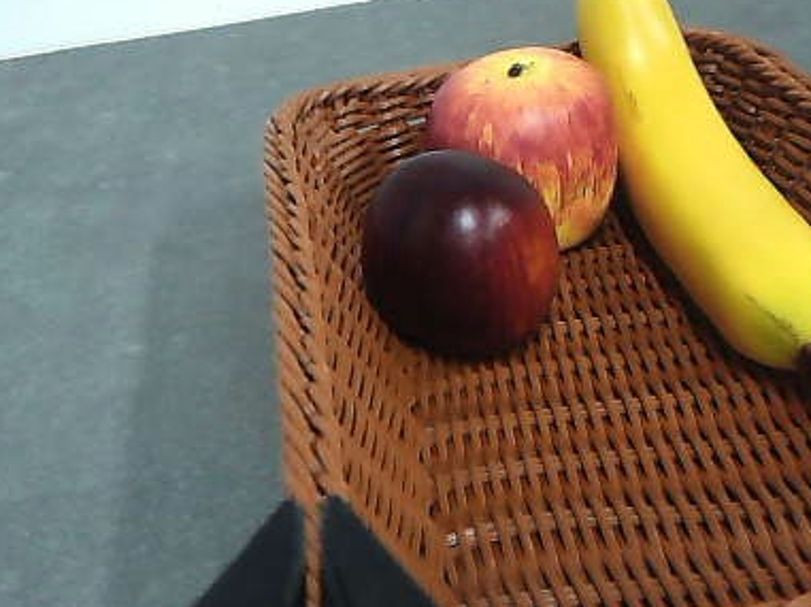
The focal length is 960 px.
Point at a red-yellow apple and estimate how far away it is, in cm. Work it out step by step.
Location: (526, 107)
Opposite edges: (462, 69), (614, 186)
Span in pixels = √((614 - 462)² + (186 - 69)²) = 192 px
True span ≈ 6.9 cm
Depth = focal length × true span / span in pixels = 960 × 6.9 / 192 = 34.5 cm
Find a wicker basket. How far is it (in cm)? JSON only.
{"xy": [673, 529], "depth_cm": 25.6}
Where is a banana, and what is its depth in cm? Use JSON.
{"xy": [758, 271], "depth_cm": 28.4}
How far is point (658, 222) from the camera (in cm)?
33.0
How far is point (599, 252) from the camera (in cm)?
36.2
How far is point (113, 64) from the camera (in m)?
0.67
